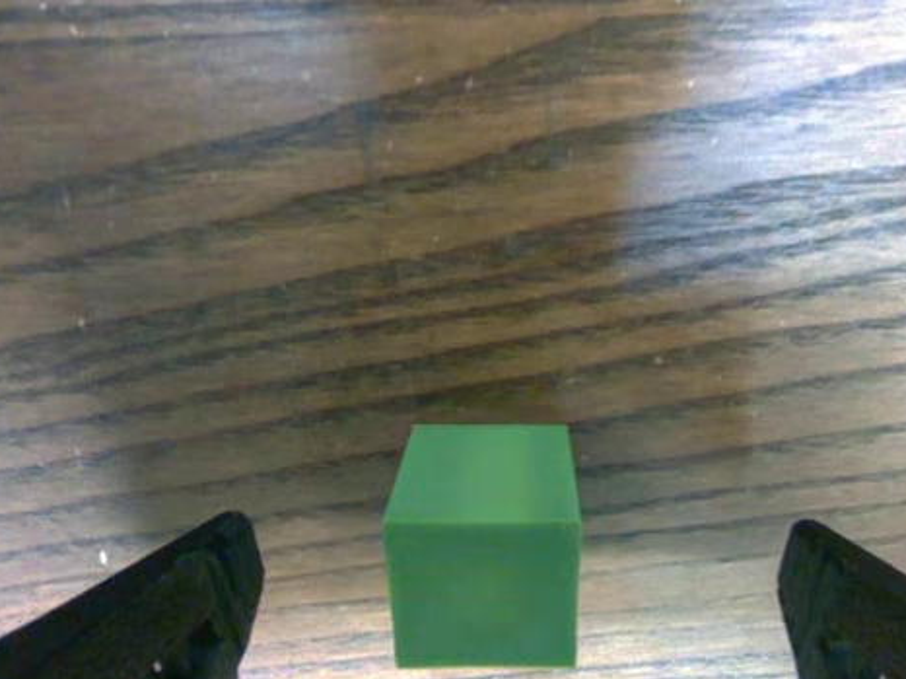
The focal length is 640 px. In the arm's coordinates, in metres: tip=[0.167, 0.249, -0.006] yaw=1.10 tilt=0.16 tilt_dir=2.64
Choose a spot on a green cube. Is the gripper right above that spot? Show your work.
Green cube: pixel (483, 545)
Where the gripper would land: (518, 552)
Offset right in the picture ~ -0.005 m
Offset up in the picture ~ 0.011 m
Picture right, in the arm's axes = (cos(yaw), sin(yaw)) = (cos(1.10), sin(1.10)) = (0.454, 0.891)
Picture up, in the arm's axes = (-sin(yaw), cos(yaw)) = (-0.891, 0.454)
Move = offset right * picture right + offset up * picture up = -0.005 * (0.454, 0.891) + 0.011 * (-0.891, 0.454) = (-0.012, 0.001) m
Goal = tip + move = (0.167, 0.249) + (-0.012, 0.001) = (0.155, 0.250) m
Length of the move = sqrt((-0.012)**2 + 0.001**2) = 0.012 m
Lined up (within 0.02 m)? 0.012 < 0.02, so yes
